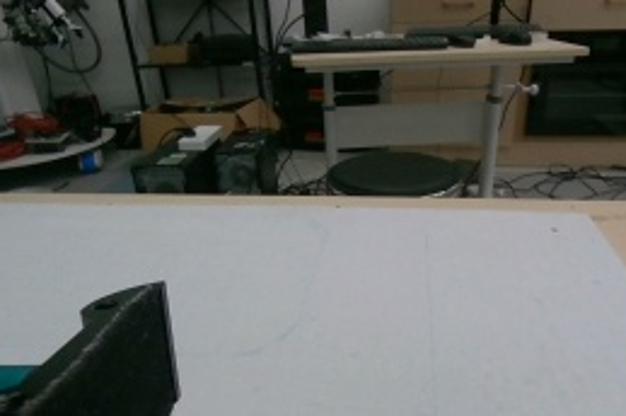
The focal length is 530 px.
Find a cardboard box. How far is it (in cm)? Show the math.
Pixel: (242, 114)
Endpoints: (141, 127), (270, 109)
Size in pixels = √((270 − 141)² + (127 − 109)²) = 130 px
True size ≈ 65.0 cm
Depth = focal length × true size ÷ size in pixels = 530 × 65.0 ÷ 130 = 265.0 cm
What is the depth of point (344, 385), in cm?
24.1
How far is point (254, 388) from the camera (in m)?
0.241
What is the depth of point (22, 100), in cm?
270.1
